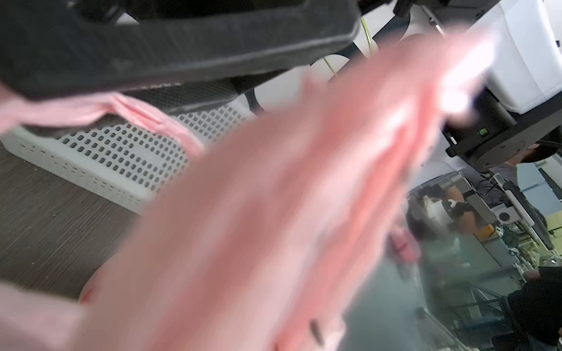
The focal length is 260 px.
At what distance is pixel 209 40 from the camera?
5.4cm

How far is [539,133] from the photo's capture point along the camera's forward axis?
0.29 meters

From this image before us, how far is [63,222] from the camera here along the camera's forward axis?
30.0 cm

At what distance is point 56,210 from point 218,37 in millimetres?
361

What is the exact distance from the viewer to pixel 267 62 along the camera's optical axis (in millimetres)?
60

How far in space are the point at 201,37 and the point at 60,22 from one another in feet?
0.08

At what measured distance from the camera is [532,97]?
10.43 inches

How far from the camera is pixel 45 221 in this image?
288mm

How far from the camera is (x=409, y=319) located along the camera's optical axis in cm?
74.2

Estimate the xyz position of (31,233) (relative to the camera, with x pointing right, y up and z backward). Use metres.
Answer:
(-0.274, -0.059, -0.275)

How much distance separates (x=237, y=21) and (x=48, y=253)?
0.35 metres

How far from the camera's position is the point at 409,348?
26.41 inches

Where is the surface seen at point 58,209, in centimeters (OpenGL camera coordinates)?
(-26.8, -3.8, -30.2)

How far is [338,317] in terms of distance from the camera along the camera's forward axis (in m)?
0.07

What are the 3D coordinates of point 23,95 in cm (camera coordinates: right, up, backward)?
(-4.6, 1.3, -4.4)
